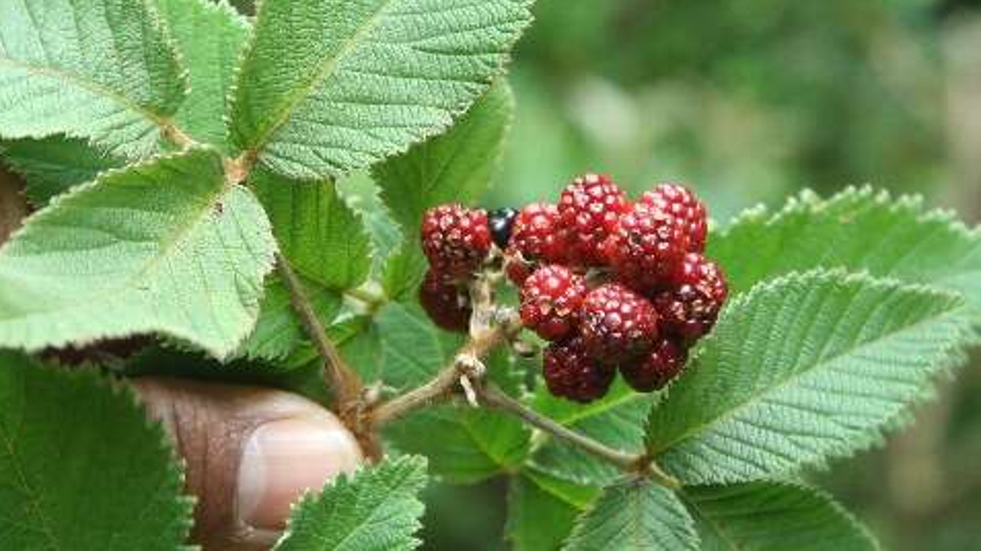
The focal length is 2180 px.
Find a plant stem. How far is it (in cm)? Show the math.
Pixel: (574, 436)
Endpoints: (480, 391), (679, 486)
Size in pixels = √((679 − 480)² + (486 − 391)²) = 221 px
Real size ≈ 2.7 cm
Distance from the camera = focal length × real size ÷ size in pixels = 2180 × 2.7 ÷ 221 = 26.6 cm
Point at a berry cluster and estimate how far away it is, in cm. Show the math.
Pixel: (589, 278)
Endpoints: (424, 249), (720, 303)
Size in pixels = √((720 − 424)² + (303 − 249)²) = 301 px
Real size ≈ 3.6 cm
Distance from the camera = focal length × real size ÷ size in pixels = 2180 × 3.6 ÷ 301 = 26.1 cm
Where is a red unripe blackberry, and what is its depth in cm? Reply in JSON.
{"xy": [692, 299], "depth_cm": 26.3}
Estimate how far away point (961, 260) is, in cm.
30.4
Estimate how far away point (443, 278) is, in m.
0.277
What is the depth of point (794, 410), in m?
0.269
